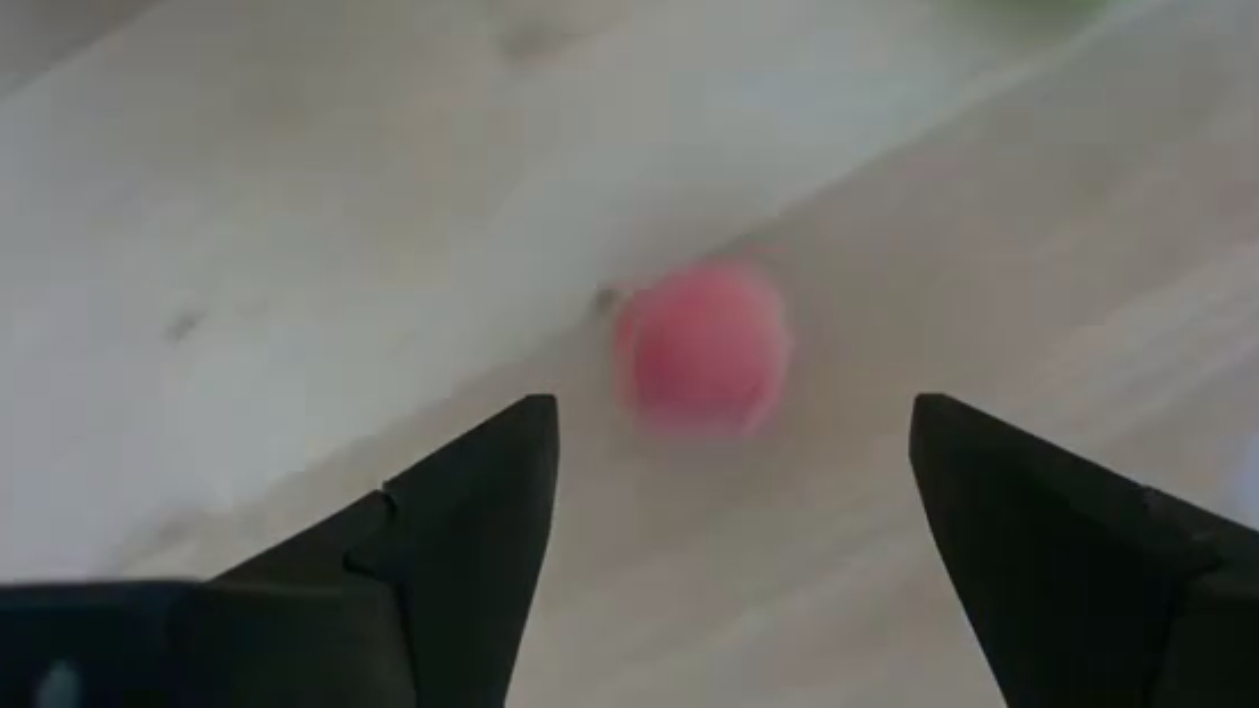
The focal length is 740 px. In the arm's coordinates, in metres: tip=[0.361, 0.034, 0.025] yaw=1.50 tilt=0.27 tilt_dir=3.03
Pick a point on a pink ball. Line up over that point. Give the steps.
Pink ball: pixel (702, 335)
Where the gripper would land: (726, 394)
Error right in the picture ≈ -0.005 m
Error up in the picture ≈ 0.011 m
Picture right, in the arm's axes = (cos(yaw), sin(yaw)) = (cos(1.50), sin(1.50)) = (0.071, 0.997)
Picture up, in the arm's axes = (-sin(yaw), cos(yaw)) = (-0.997, 0.071)
Move = error right × picture right + error up × picture up = -0.005 × (0.071, 0.997) + 0.011 × (-0.997, 0.071) = (-0.011, -0.004) m
New position = tip + move = (0.361, 0.034) + (-0.011, -0.004) = (0.350, 0.030) m
Distance to move = √((-0.011)² + (-0.004)²) = 0.012 m
Lined up before moving (within 0.02 m)? 0.012 < 0.02, so yes
